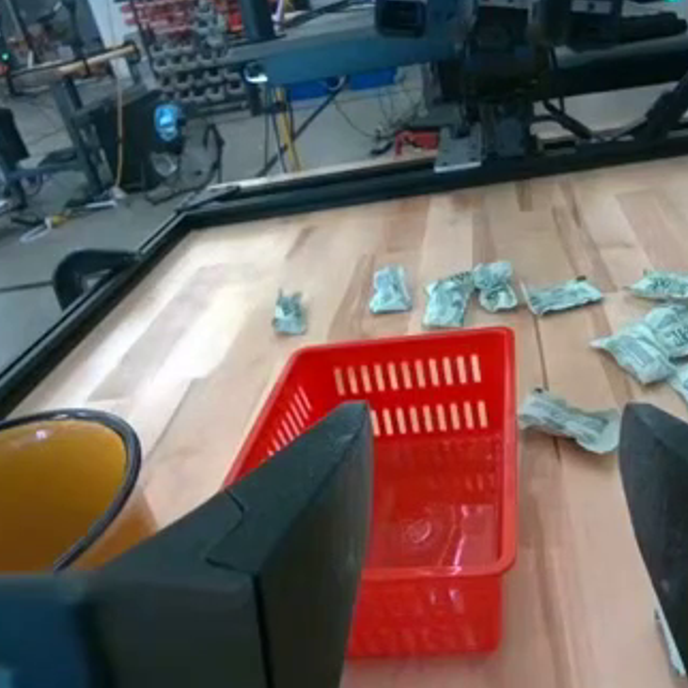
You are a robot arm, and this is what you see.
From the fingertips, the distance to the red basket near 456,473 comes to 0.17 m.
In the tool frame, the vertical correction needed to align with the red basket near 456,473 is 0.10 m down.
